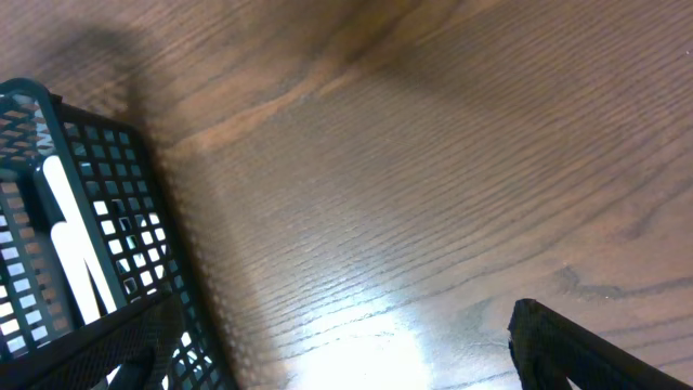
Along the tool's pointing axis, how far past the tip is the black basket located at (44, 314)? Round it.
13 cm
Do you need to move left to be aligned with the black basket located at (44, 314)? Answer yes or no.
yes
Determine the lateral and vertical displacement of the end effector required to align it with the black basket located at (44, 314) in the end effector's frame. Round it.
23 cm to the left / 12 cm down
